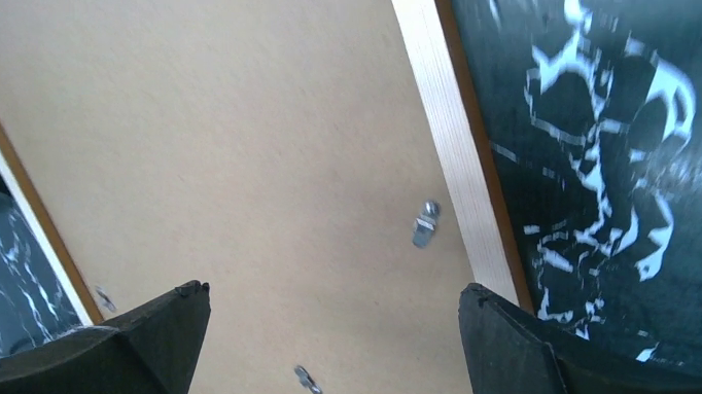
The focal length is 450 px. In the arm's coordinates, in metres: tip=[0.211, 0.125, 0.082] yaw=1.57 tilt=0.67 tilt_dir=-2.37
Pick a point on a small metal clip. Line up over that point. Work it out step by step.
Small metal clip: pixel (427, 221)
Where the gripper would land: (403, 227)
Error right in the image ≈ 0.011 m
Error up in the image ≈ 0.005 m
Image right, in the arm's axes = (cos(yaw), sin(yaw)) = (cos(1.57), sin(1.57)) = (0.001, 1.000)
Image up, in the arm's axes = (-sin(yaw), cos(yaw)) = (-1.000, 0.001)
Move = error right × image right + error up × image up = 0.011 × (0.001, 1.000) + 0.005 × (-1.000, 0.001) = (-0.005, 0.011) m
Goal = tip + move = (0.211, 0.125) + (-0.005, 0.011) = (0.206, 0.136) m
Length of the move = √((-0.005)² + 0.011²) = 0.012 m
Already lined up (within 0.02 m)? 0.012 < 0.02, so yes
